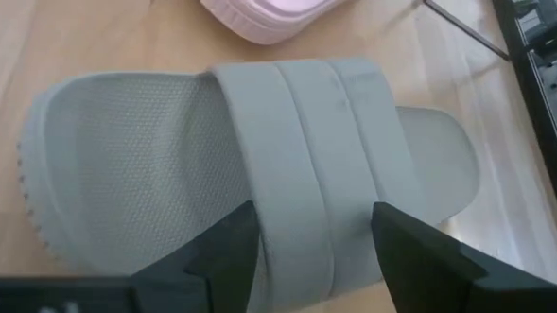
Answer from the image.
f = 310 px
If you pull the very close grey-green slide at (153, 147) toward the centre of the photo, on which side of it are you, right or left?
Right.
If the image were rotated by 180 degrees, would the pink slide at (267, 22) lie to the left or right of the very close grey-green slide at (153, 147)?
Left.
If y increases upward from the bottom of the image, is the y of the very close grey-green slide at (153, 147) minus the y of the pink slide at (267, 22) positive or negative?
Negative.
